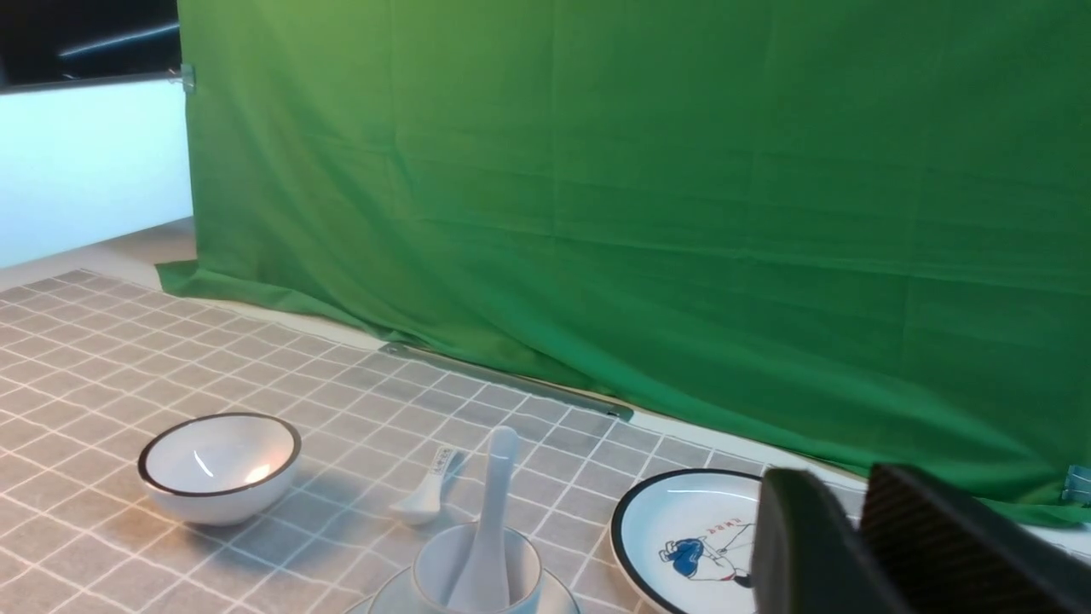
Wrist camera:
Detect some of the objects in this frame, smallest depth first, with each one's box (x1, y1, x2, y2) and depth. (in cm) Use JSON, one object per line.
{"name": "white spatula", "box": [448, 426, 519, 614], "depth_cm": 44.6}
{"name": "white cup", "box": [412, 523, 544, 614], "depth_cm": 44.9}
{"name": "white plate", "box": [610, 469, 760, 614], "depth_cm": 60.0}
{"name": "white bowl", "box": [137, 413, 302, 525], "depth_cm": 60.7}
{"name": "green cloth", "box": [162, 0, 1091, 525], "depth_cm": 66.3}

